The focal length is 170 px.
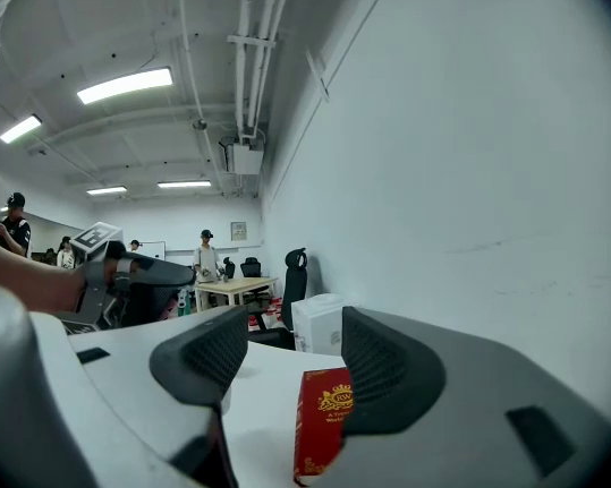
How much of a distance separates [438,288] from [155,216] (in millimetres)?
6100

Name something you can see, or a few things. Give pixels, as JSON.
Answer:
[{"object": "red book", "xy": [322, 434]}]

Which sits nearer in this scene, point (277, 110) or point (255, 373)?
point (255, 373)

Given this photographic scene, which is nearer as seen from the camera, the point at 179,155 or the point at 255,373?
the point at 255,373

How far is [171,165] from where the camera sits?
3.119 m

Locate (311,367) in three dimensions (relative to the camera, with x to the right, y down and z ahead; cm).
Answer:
(2.2, 39.0, 48.8)

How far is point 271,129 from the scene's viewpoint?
245.4cm

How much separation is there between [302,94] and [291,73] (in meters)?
0.629

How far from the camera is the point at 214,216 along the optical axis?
4.720 meters

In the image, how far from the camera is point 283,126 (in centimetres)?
193.3

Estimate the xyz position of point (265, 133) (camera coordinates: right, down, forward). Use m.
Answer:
(-0.690, -1.968, 2.615)

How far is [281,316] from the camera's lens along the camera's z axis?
152.7 cm

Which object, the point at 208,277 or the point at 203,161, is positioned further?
the point at 203,161

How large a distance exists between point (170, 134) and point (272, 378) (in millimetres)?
3809

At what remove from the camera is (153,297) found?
181 mm

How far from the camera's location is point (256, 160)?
2.769 m

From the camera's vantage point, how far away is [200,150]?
2869mm

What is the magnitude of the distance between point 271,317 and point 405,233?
1.632 metres
